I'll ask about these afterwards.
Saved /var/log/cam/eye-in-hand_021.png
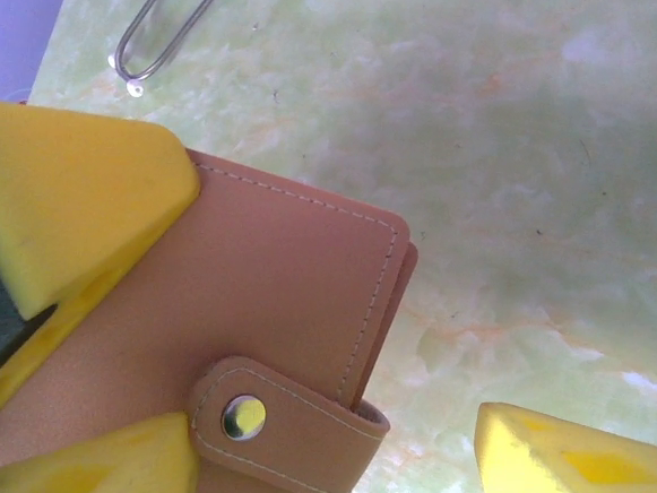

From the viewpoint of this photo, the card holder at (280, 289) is 9.1 cm away.
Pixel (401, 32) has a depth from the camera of 25.3 cm.
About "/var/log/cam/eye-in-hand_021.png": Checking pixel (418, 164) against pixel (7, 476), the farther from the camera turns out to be pixel (418, 164).
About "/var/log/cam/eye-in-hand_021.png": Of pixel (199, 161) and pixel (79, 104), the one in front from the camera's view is pixel (199, 161).
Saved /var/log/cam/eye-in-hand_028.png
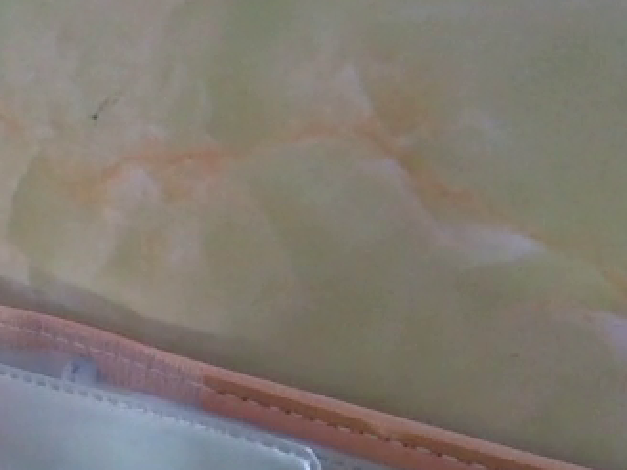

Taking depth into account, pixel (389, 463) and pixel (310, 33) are 5.2 cm apart.
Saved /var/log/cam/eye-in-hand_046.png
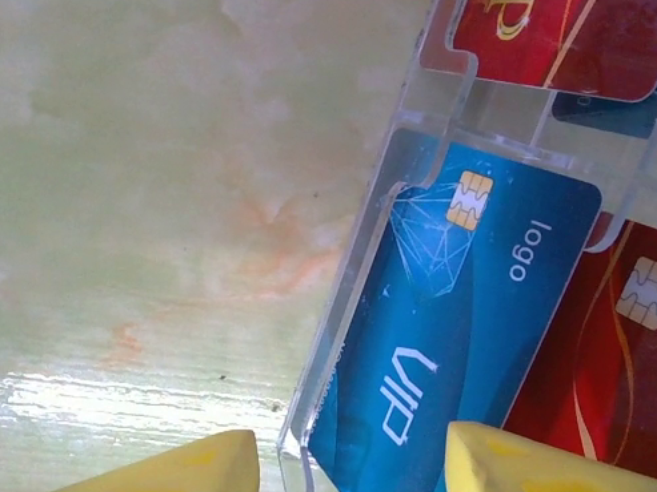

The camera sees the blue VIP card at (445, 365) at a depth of 10.4 cm.
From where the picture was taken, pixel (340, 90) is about 12.4 cm away.
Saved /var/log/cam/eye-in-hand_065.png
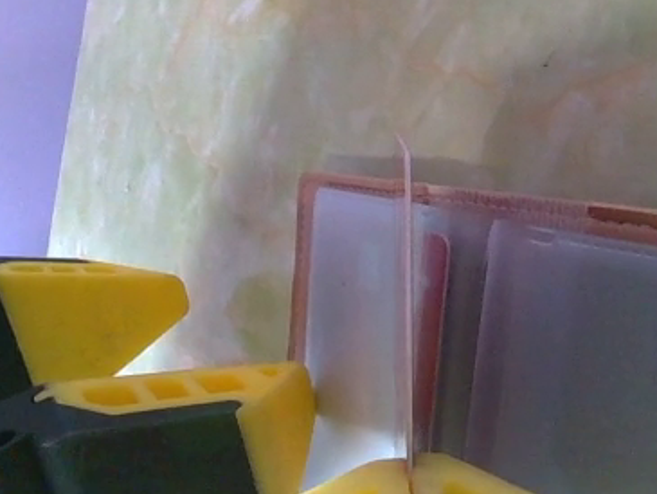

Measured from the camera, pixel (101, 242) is 41.2 cm away.
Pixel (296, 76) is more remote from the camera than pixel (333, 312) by 4.5 cm.
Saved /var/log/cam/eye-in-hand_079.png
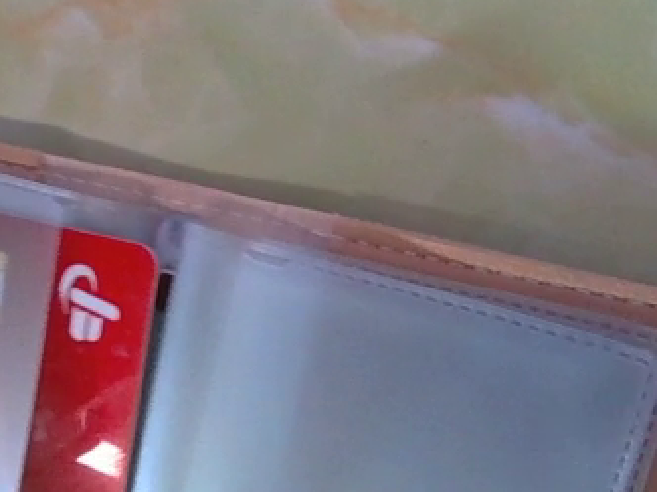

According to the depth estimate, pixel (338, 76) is 10.7 cm from the camera.
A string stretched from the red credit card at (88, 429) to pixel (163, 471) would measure 1.3 cm.
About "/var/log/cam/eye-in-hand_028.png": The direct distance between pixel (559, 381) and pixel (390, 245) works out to 2.4 cm.
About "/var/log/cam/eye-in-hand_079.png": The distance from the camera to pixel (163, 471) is 11.0 cm.
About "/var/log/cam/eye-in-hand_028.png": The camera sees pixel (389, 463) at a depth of 8.9 cm.
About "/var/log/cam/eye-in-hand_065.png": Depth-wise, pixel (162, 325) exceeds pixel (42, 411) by 12.4 cm.
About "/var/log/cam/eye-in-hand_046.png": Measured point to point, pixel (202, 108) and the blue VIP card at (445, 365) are 8.0 cm apart.
